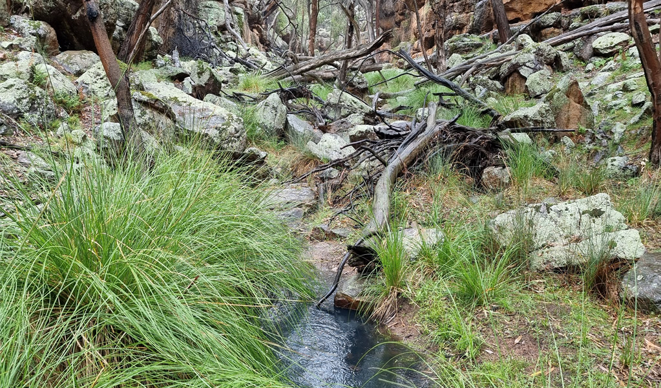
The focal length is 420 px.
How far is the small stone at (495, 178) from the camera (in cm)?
466.8
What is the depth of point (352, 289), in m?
3.257
